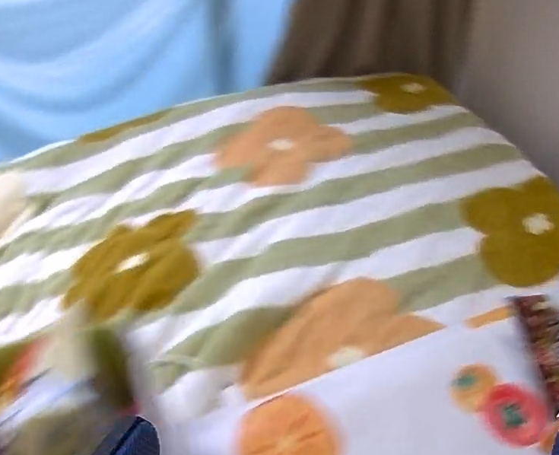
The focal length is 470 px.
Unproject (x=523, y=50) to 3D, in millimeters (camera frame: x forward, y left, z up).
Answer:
(1000, -584, 465)

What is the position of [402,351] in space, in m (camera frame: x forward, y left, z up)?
(0.396, -0.109, -0.110)

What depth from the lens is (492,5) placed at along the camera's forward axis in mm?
1057

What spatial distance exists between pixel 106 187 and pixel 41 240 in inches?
7.05

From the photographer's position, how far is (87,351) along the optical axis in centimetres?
25.9

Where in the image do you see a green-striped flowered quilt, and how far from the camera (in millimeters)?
(236, 205), 855 millimeters

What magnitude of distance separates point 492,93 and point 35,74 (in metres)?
1.30

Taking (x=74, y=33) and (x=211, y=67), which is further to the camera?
(x=211, y=67)

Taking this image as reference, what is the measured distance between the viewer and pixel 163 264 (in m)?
0.75

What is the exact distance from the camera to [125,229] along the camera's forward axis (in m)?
0.84

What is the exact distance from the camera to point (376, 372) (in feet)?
1.24

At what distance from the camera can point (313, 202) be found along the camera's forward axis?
33.39 inches

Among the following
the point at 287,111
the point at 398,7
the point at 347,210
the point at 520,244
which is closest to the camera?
the point at 520,244

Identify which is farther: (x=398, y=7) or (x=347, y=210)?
(x=398, y=7)

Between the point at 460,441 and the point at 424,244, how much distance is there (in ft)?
1.50

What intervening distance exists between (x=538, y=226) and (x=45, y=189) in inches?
39.25

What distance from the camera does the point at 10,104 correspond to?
1.22m

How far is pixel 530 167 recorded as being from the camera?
0.86 metres

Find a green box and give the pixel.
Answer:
[1, 387]
